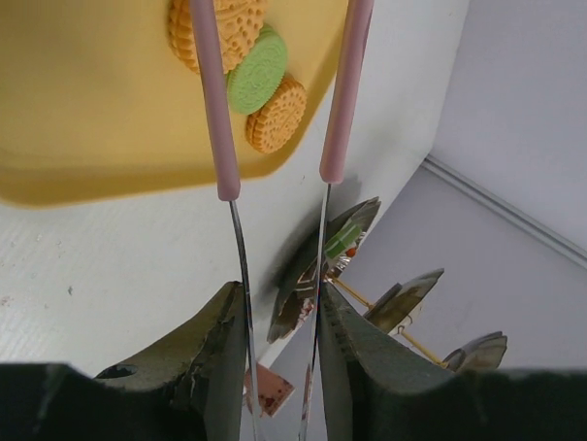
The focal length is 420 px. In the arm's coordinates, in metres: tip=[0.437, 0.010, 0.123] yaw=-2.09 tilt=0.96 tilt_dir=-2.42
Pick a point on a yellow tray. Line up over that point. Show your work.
Yellow tray: pixel (74, 101)
Going straight down, the gripper lands at: (91, 151)
Error right in the picture: about 0.005 m, after correcting for the viewing angle (in raw pixels, the point is left of the landing spot)
Error up in the picture: about 0.025 m
Picture right, in the arm's axes = (cos(yaw), sin(yaw)) = (cos(-2.09), sin(-2.09)) = (-0.496, -0.868)
Picture up, in the arm's axes = (-sin(yaw), cos(yaw)) = (0.868, -0.496)
Move = error right * picture right + error up * picture up = 0.005 * (-0.496, -0.868) + 0.025 * (0.868, -0.496) = (0.019, -0.017) m
Target = tip + move = (0.437, 0.010) + (0.019, -0.017) = (0.456, -0.007) m
Length of the move = sqrt(0.019^2 + (-0.017)^2) = 0.025 m
Lined up already (within 0.02 m)? 0.025 >= 0.02, so no
